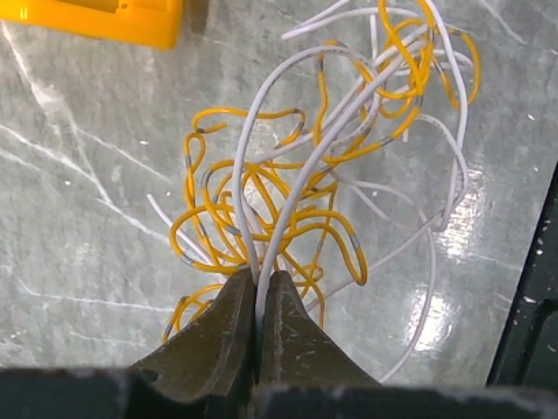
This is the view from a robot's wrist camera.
Which would the camera see as farther away: the spot at x=497, y=303 or the spot at x=238, y=329?
A. the spot at x=497, y=303 B. the spot at x=238, y=329

A

In three-dimensional space, how far apart are the spot at x=448, y=332 and the spot at x=56, y=22?
A. 503 mm B. 341 mm C. 157 mm D. 231 mm

D

Estimate the distance between the camera and the spot at x=261, y=53.
A. 581 mm B. 121 mm C. 265 mm

C

How far is the spot at x=261, y=53 located from the spot at x=420, y=145?
A. 91 mm B. 44 mm

A

distance camera the spot at x=420, y=145
A. 261 mm B. 493 mm

A

The spot at x=448, y=332 closer than 100 mm to the lens?
A. Yes B. No

B

